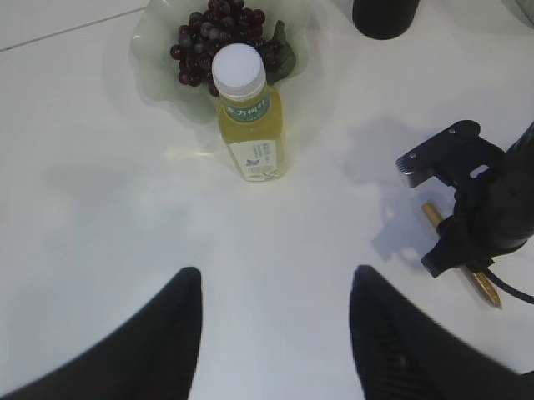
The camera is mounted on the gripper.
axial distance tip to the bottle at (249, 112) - 24.0 cm
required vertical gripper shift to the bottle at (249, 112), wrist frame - up: 0.7 cm
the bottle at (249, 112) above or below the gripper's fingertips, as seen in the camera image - above
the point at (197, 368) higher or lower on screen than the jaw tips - lower
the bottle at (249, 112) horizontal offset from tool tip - left: 1.9 cm
